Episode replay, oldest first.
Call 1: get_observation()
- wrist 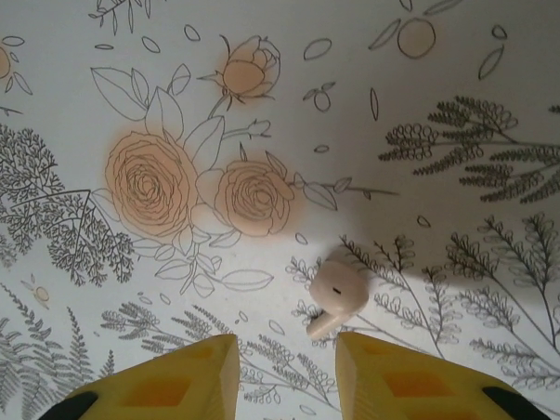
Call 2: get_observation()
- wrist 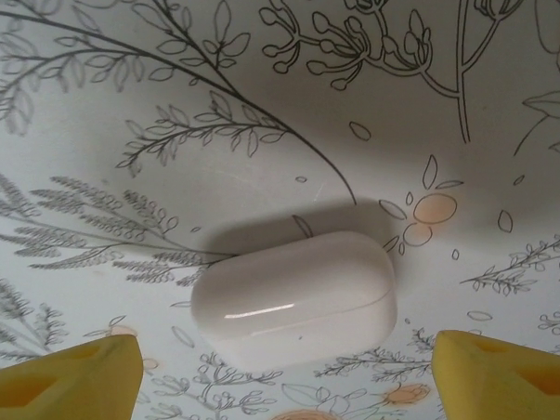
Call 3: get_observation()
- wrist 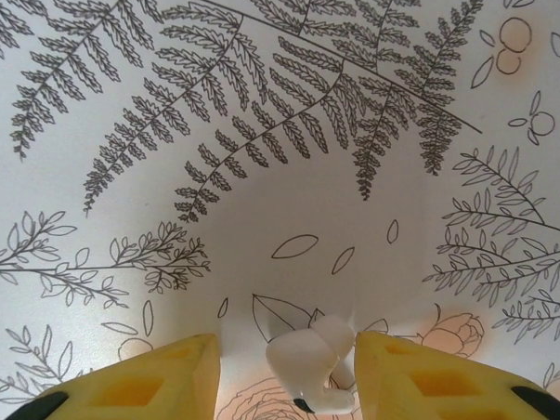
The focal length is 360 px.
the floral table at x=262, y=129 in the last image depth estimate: 0.087 m
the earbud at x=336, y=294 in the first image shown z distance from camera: 0.110 m
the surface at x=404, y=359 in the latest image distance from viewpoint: 0.073 m
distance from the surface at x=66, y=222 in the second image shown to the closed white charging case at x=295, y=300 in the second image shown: 0.068 m
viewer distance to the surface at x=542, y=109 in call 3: 0.095 m
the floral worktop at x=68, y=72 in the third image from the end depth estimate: 0.130 m
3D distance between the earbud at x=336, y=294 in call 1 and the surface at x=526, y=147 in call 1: 0.064 m
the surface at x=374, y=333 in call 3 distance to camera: 0.088 m
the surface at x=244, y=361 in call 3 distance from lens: 0.099 m
